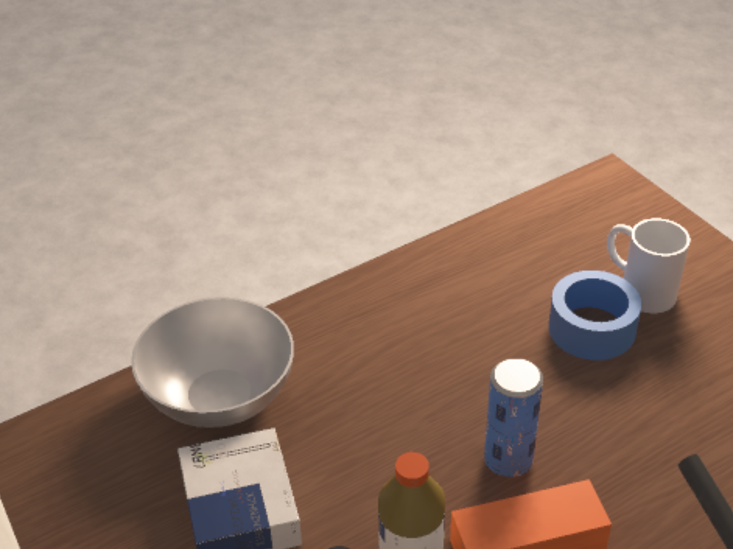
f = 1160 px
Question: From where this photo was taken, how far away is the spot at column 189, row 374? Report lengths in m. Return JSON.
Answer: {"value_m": 1.34}

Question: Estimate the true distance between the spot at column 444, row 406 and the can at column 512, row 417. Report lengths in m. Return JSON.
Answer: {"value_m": 0.16}

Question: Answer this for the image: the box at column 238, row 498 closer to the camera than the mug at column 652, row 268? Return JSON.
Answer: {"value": true}

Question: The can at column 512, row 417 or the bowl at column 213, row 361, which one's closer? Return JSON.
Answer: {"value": "can"}

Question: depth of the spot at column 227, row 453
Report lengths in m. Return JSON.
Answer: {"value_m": 1.20}

